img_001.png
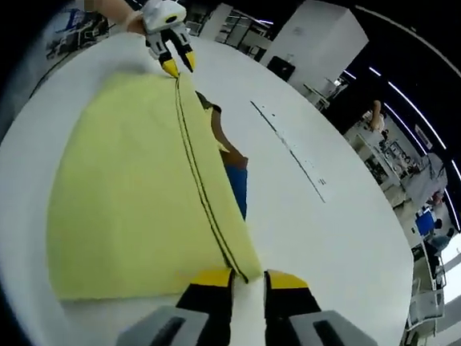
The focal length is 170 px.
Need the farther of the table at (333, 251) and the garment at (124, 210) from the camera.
table
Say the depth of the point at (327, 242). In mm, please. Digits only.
186
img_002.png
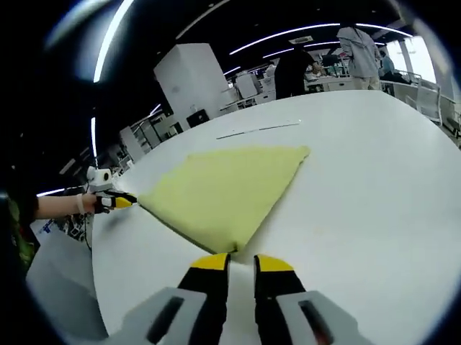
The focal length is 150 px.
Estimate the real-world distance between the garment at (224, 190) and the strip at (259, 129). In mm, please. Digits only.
276
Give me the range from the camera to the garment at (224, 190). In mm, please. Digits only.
213
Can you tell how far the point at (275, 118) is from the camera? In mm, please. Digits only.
462
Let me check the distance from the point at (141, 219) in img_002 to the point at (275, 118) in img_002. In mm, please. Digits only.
477
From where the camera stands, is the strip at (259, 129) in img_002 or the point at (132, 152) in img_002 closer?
strip at (259, 129) in img_002
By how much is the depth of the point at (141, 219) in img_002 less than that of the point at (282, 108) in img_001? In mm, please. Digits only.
218
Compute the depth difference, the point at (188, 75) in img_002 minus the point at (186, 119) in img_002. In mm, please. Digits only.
-487
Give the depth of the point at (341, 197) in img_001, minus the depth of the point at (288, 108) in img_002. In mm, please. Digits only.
-263
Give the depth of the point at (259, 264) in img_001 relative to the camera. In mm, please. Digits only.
126
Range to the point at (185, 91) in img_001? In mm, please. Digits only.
269
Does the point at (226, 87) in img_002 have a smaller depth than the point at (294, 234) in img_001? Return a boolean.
false
